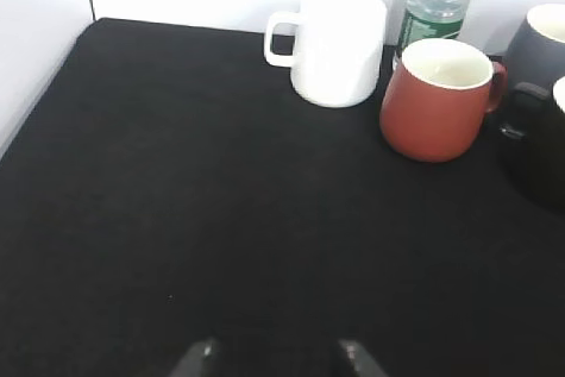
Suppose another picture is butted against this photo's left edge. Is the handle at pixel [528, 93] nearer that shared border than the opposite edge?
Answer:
no
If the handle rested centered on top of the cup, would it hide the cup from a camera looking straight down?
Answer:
no
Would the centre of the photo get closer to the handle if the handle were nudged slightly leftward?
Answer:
yes
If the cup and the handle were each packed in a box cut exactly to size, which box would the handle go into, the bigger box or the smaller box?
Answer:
the smaller box
